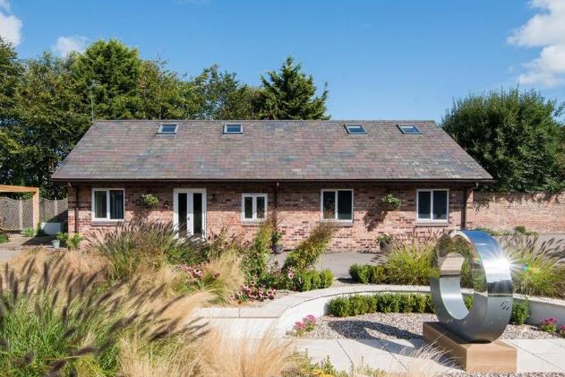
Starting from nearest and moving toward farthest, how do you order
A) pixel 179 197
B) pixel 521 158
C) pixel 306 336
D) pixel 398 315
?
pixel 306 336
pixel 398 315
pixel 179 197
pixel 521 158

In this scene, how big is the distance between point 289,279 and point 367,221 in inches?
353

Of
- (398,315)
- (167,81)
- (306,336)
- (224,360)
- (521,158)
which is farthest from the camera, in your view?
(167,81)

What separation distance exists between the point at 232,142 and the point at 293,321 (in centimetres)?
1235

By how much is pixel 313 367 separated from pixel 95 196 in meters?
13.9

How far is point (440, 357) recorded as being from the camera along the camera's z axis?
5.50 m

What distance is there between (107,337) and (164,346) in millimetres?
729

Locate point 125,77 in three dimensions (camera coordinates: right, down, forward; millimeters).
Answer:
(-10648, -7469, 29192)

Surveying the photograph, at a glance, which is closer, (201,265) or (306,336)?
(306,336)

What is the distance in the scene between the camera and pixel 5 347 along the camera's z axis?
210 centimetres

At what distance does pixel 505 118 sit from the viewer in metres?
27.1

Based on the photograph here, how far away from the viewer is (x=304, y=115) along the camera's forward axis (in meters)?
30.7

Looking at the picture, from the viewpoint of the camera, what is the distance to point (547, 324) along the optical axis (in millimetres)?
7166

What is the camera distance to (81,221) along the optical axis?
15732mm

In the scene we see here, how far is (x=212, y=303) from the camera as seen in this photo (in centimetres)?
691

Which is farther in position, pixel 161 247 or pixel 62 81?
pixel 62 81

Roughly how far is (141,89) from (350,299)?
26872 millimetres

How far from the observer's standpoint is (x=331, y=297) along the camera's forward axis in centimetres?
769

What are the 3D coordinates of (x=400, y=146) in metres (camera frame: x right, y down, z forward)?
(4.79, -1.68, 18.63)

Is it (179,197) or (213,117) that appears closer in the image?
(179,197)

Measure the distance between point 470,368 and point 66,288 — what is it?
441cm

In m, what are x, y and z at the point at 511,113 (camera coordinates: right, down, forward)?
(13.23, -4.30, 27.11)

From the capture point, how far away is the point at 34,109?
2748 cm
